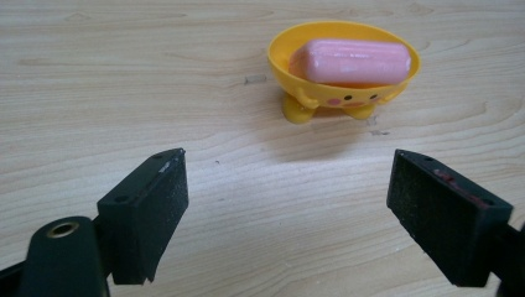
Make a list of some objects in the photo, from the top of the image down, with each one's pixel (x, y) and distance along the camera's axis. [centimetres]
pink cylindrical object: [331, 61]; 17.6 cm
yellow bowl: [302, 98]; 20.1 cm

